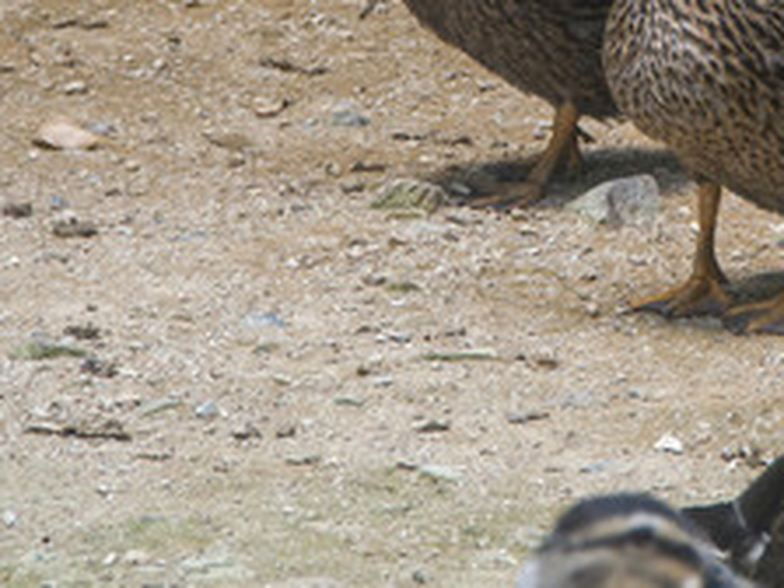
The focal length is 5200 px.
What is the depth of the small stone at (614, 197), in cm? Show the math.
Edge pixels: (569, 211), (661, 194)
Physical size ≈ 22.3 cm
Size in the image = √((661 − 569)² + (211 − 194)²) = 94 px
Distance from the camera = focal length × physical size / size in the image = 5200 × 22.3 / 94 = 1233.6 cm
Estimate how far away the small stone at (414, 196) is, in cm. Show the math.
Edge pixels: (371, 201), (448, 201)
Physical size ≈ 18.2 cm
Size in the image = 448 − 371 = 77 px
Distance from the camera = focal length × physical size / size in the image = 5200 × 18.2 / 77 = 1229.1 cm
